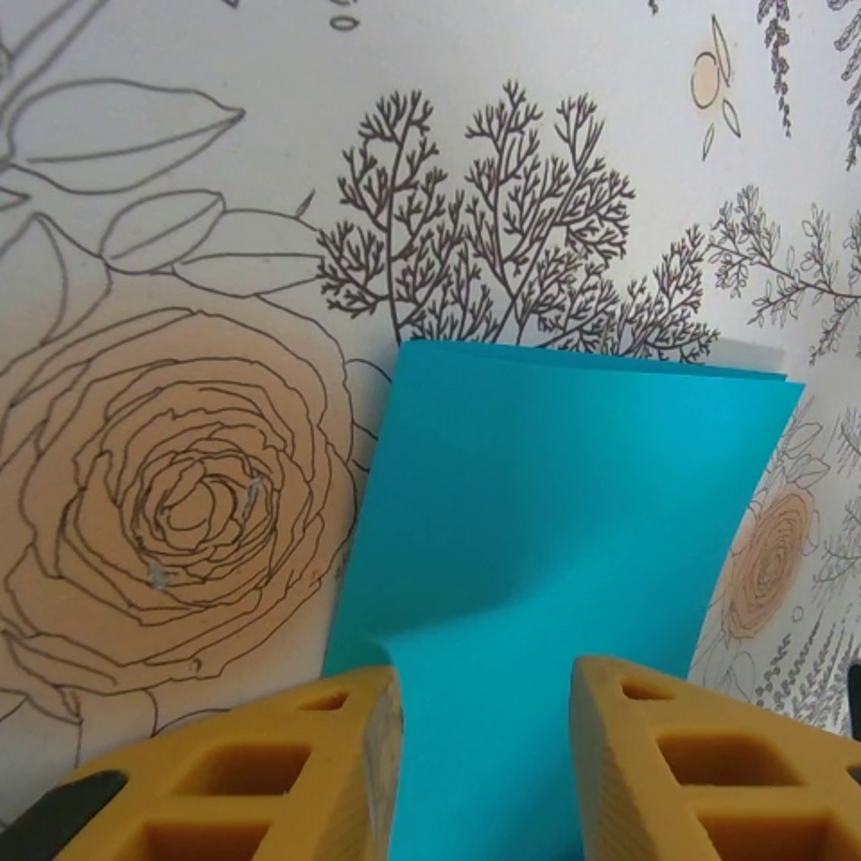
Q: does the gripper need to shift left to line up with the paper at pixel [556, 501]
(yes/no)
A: no
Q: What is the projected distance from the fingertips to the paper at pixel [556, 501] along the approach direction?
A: 0.02 meters
